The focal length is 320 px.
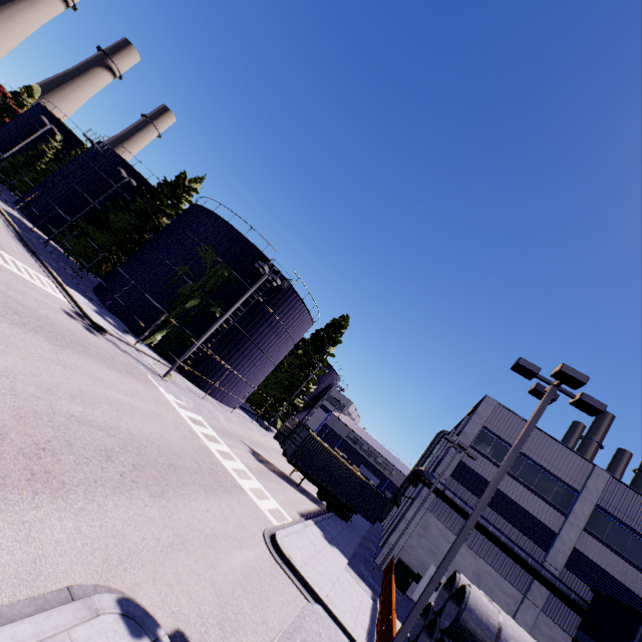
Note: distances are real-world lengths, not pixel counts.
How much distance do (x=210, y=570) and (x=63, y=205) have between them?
4269 cm

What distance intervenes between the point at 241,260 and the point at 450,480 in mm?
24375

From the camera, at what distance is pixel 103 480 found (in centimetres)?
805

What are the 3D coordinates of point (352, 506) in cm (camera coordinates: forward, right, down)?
(2638, 260, 1521)

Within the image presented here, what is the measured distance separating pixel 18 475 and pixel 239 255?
23.5 m

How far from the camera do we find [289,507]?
18609 millimetres

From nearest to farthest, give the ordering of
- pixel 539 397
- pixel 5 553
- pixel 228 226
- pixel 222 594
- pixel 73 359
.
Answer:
pixel 5 553 → pixel 222 594 → pixel 539 397 → pixel 73 359 → pixel 228 226

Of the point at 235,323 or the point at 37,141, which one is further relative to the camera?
the point at 37,141

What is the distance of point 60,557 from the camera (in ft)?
18.0

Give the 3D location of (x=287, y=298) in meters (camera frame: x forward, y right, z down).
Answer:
(30.25, -3.17, -2.13)

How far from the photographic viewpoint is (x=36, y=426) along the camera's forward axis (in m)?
7.85

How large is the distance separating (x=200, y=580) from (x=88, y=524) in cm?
297

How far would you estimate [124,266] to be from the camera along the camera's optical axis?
95.3ft

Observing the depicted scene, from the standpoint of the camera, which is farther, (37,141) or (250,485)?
(37,141)

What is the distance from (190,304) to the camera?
2542 cm

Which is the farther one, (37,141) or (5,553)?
(37,141)

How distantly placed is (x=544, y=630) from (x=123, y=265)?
40.8 meters

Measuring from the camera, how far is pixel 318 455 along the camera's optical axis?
2450cm

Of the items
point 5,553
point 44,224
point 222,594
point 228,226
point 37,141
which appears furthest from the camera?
point 37,141

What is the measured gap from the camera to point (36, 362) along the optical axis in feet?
34.4

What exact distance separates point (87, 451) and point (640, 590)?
30838 mm

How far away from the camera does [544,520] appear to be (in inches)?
866

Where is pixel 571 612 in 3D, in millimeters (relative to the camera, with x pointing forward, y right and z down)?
(19719, 15374, 17901)
